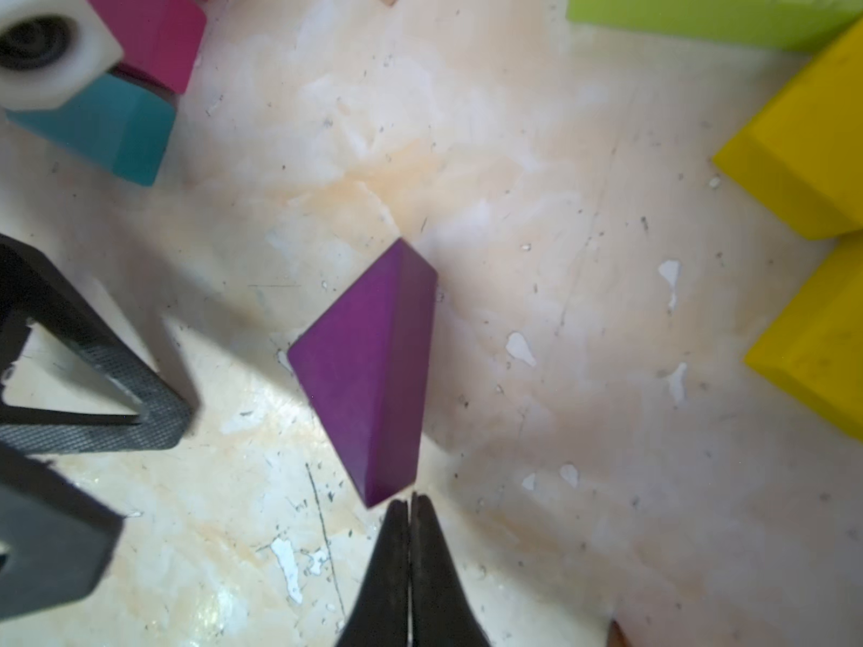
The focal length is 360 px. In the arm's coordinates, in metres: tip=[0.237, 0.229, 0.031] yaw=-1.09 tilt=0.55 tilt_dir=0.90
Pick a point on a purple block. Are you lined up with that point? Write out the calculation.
Purple block: at (360, 358)
Where the gripper would land: (424, 486)
Gap right in the picture ≈ -0.009 m
Gap up in the picture ≈ 0.040 m
Picture right, in the arm's axes = (cos(yaw), sin(yaw)) = (cos(-1.09), sin(-1.09)) = (0.462, -0.887)
Picture up, in the arm's axes = (-sin(yaw), cos(yaw)) = (0.887, 0.462)
Move = gap right * picture right + gap up * picture up = -0.009 * (0.462, -0.887) + 0.040 * (0.887, 0.462) = (0.031, 0.026) m
Goal = tip + move = (0.237, 0.229) + (0.031, 0.026) = (0.268, 0.255) m
Distance to move = sqrt(0.031^2 + 0.026^2) = 0.040 m
Lined up (within 0.02 m)? 0.040 >= 0.02, so no
